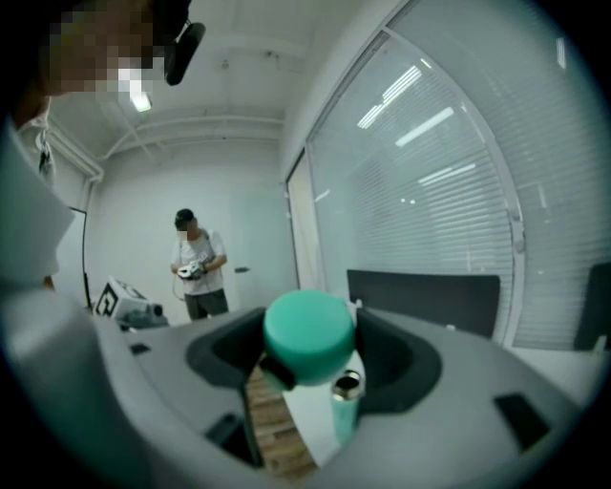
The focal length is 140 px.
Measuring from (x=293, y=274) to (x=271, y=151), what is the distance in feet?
7.953

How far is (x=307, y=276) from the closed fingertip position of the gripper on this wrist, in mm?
2487

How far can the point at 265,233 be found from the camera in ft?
7.088

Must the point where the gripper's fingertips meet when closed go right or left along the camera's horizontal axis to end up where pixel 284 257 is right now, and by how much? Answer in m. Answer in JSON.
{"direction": "left", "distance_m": 0.384}

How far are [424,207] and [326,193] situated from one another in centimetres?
79.7

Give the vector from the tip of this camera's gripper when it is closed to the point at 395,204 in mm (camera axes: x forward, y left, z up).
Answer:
(513, -423, 227)

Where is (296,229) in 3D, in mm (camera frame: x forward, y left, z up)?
(2508, 223, 199)

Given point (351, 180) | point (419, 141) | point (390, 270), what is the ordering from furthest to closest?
point (351, 180) > point (390, 270) > point (419, 141)

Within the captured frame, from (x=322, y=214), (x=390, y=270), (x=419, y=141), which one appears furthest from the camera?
(x=322, y=214)

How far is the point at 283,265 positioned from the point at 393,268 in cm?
175.5

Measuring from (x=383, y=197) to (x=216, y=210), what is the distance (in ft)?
7.855

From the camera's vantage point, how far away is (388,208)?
662 mm

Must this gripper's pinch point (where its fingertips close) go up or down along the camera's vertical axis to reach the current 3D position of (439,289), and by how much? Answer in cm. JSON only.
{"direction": "down", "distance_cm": 13.3}

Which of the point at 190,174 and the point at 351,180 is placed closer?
the point at 351,180

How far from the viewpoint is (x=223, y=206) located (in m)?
2.150

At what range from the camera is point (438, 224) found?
44.3cm

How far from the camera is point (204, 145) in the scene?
6.939 feet

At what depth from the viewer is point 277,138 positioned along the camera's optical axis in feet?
8.175

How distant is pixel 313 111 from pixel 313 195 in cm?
97.5

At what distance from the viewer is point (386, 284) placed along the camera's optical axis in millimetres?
664

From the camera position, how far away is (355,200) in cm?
87.4

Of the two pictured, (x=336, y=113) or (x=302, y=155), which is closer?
(x=336, y=113)

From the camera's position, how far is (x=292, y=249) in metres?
2.273

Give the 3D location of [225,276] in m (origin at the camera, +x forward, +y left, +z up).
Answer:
(2.029, 1.304, -0.557)

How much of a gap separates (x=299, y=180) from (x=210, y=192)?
5.035 ft

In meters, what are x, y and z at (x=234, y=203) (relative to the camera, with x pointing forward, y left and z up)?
(2.080, 1.180, 0.585)

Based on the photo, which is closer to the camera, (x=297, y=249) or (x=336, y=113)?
(x=336, y=113)
